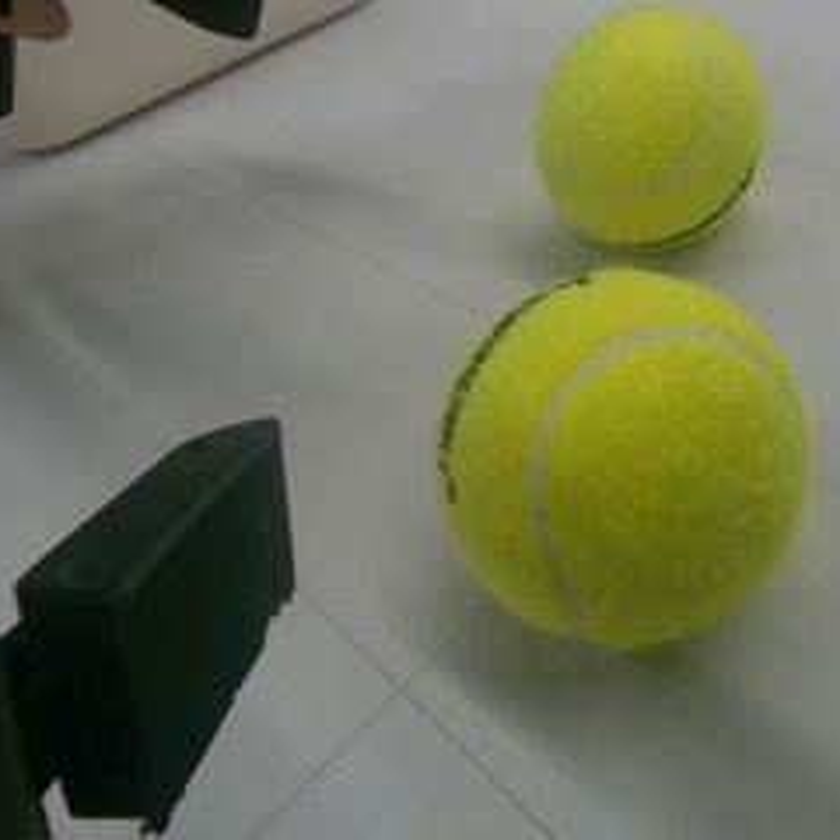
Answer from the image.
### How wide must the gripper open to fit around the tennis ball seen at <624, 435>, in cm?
approx. 6 cm

